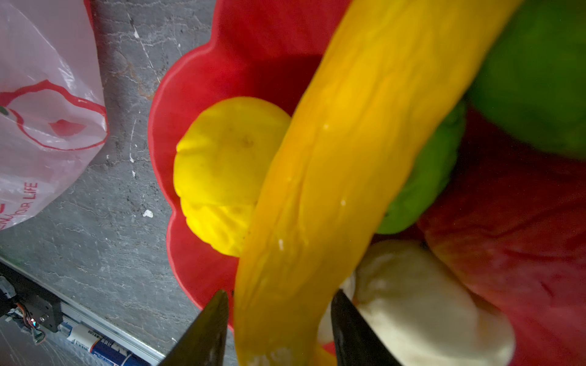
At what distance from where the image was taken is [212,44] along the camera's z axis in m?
0.090

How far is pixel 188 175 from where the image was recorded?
0.268 ft

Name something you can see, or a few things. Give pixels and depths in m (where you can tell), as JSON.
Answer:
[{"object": "lemon", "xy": [222, 165], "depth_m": 0.078}, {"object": "red dish", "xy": [196, 82], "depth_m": 0.101}, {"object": "banana", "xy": [333, 174]}]

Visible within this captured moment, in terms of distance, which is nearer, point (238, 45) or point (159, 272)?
point (238, 45)

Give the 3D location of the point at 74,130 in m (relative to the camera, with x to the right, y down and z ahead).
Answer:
(-0.164, -0.039, 0.162)

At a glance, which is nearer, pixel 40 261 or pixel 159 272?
pixel 159 272

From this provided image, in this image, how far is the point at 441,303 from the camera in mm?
87

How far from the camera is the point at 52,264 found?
0.284 meters

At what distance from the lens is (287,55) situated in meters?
0.103

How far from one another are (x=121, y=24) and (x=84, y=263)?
26.9 cm

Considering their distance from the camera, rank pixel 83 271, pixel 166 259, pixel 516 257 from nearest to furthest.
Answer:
pixel 516 257 → pixel 166 259 → pixel 83 271

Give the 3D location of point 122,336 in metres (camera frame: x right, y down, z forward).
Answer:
(-0.226, 0.207, 0.294)

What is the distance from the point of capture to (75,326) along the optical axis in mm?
304

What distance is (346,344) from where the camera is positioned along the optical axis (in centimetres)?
7.5

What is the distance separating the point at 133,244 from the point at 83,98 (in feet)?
0.458

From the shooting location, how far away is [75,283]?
11.15 inches

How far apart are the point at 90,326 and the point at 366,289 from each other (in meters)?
0.419

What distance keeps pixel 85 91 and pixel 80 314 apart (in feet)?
1.068
